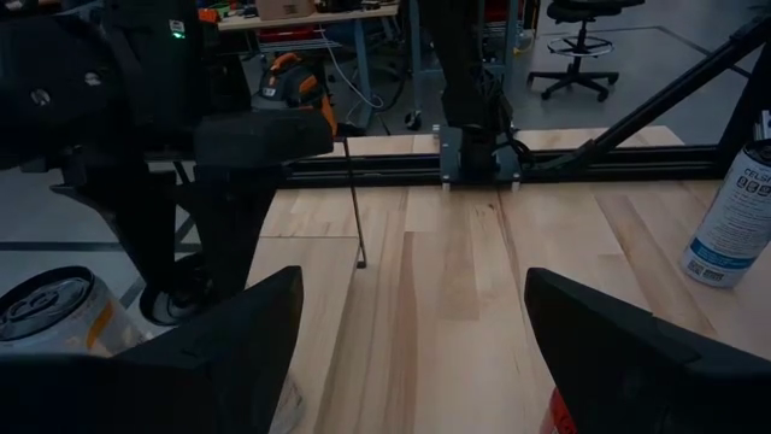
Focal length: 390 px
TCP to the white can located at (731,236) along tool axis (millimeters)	258
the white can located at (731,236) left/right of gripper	right
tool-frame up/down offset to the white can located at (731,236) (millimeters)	down 90
